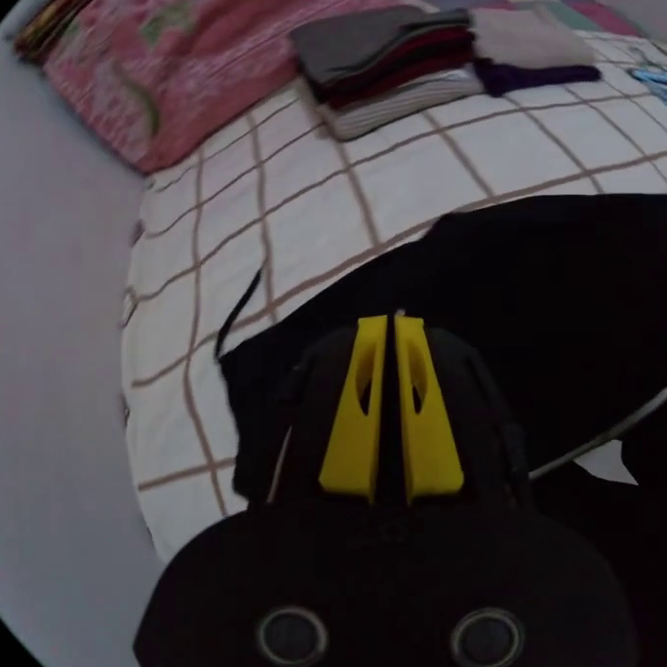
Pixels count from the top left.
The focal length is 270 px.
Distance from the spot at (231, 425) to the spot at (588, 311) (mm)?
About 593 mm apart.
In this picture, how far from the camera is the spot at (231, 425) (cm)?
Approximately 46.1 cm.
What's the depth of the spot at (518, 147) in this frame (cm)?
36.6 cm or so.
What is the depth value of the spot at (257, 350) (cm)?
42.8 cm.
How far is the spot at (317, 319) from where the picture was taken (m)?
I'd estimate 0.405 m.
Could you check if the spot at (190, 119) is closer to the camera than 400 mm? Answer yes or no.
No
